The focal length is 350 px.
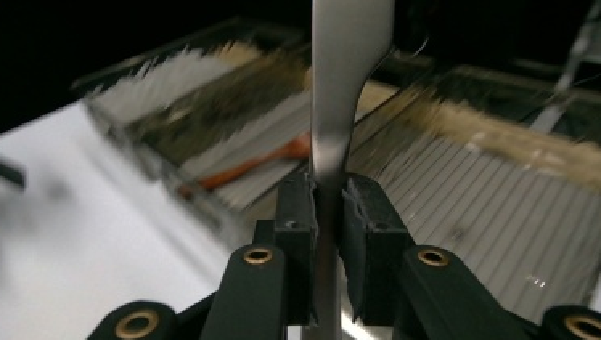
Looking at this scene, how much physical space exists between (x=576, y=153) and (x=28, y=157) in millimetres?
611

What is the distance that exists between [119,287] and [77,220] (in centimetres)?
11.2

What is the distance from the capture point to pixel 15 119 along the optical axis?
0.653 m

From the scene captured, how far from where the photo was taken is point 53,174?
0.411m

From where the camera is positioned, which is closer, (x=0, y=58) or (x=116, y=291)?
(x=116, y=291)

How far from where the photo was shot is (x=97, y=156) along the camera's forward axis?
42.7cm

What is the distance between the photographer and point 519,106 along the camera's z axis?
0.323m

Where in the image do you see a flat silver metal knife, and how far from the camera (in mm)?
(344, 79), 82 mm

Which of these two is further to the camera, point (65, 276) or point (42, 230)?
point (42, 230)

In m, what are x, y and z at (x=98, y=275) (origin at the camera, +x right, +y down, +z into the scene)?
(-0.173, 0.090, 0.292)

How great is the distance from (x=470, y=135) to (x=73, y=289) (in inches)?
15.48

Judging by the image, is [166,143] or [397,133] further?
[166,143]

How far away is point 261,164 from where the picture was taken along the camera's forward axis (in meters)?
0.371

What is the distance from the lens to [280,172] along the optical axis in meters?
0.358

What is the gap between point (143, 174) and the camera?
38.4 centimetres

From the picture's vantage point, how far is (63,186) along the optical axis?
389mm

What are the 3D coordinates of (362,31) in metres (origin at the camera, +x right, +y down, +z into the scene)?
(0.014, -0.032, 0.080)

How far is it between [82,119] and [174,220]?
293mm
